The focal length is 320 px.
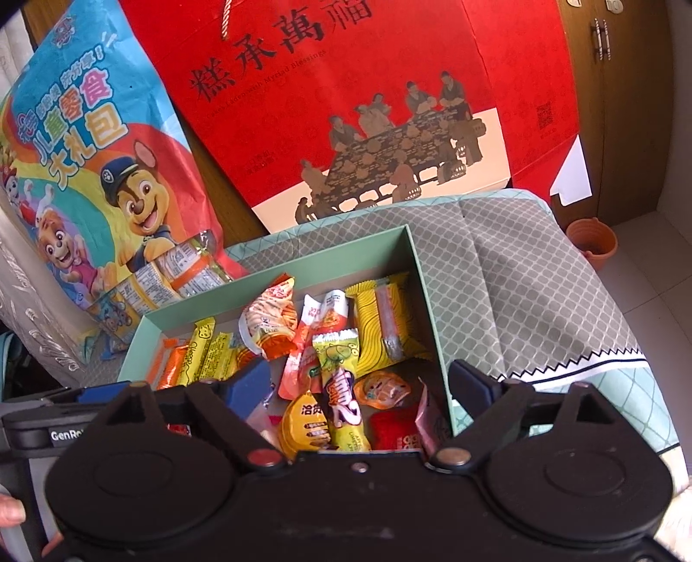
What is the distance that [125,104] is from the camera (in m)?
0.27

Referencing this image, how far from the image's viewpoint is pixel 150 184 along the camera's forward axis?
1.129 ft

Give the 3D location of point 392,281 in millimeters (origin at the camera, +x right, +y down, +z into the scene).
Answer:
(37, -4, 337)

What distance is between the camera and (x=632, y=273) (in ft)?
2.36

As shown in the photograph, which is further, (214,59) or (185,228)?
(185,228)

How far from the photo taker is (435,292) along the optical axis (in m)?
0.32

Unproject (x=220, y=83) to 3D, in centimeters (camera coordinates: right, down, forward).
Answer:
(-15.8, -23.3, 29.4)

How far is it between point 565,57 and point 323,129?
0.40 meters

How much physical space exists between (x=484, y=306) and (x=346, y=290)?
0.15 m

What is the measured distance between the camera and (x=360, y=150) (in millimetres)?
378

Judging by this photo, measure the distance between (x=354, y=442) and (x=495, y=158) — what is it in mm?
389

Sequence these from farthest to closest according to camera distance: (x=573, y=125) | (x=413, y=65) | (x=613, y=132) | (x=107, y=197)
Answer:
(x=613, y=132) → (x=573, y=125) → (x=107, y=197) → (x=413, y=65)

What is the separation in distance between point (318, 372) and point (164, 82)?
0.37 meters

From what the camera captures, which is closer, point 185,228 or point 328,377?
point 328,377

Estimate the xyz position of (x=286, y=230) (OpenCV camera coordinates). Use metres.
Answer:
(-0.101, -0.079, 0.447)

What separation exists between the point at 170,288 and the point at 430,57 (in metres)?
0.44

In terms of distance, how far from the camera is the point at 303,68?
298 millimetres

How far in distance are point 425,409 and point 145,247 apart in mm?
386

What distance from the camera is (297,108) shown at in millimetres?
332

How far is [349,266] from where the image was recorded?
341 mm

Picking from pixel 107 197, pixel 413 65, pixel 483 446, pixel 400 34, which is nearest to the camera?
pixel 483 446

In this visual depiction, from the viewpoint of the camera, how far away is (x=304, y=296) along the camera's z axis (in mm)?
342

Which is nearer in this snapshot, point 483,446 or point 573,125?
point 483,446
